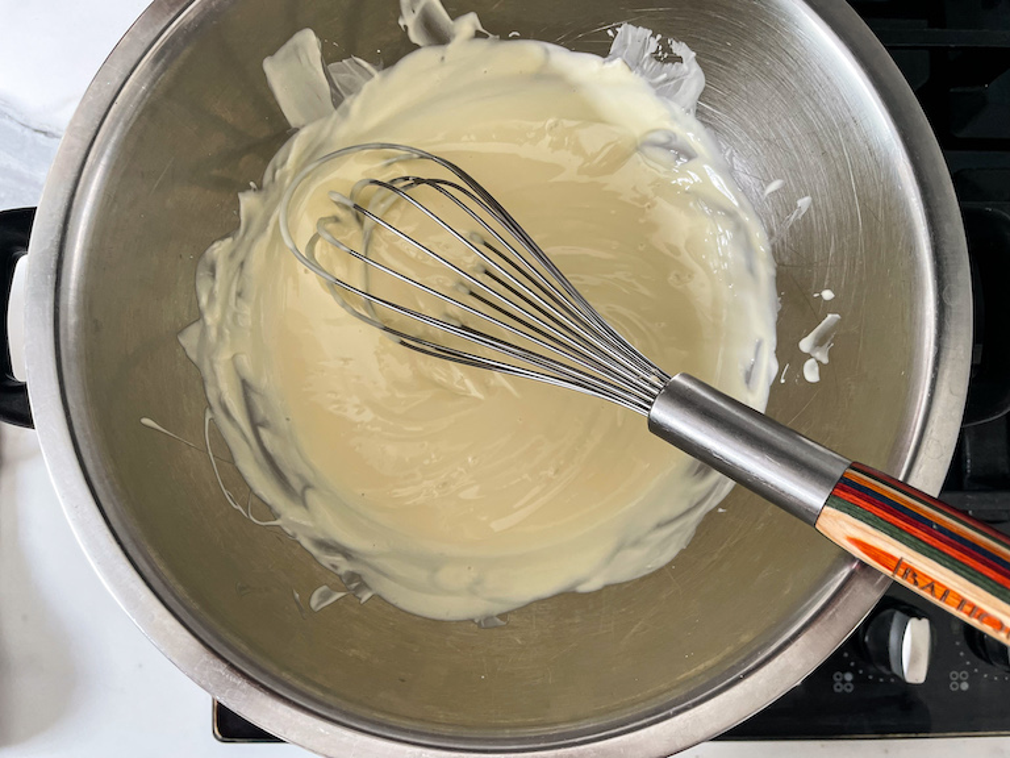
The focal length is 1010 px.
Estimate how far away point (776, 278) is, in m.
0.35
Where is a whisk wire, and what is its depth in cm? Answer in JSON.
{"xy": [489, 291], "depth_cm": 30.3}
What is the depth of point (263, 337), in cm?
34.3
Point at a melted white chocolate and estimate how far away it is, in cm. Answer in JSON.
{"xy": [464, 430], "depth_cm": 35.1}
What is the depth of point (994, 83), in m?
0.34
